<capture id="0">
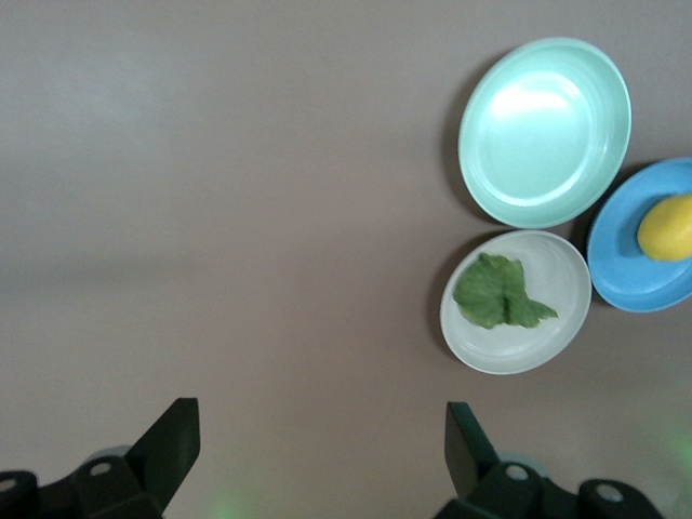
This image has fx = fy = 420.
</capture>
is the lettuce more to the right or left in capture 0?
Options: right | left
right
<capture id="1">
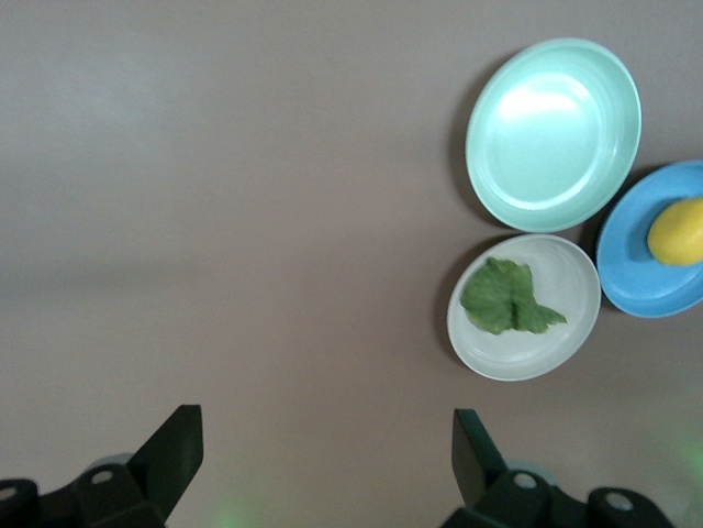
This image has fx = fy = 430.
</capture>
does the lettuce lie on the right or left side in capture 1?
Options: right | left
right
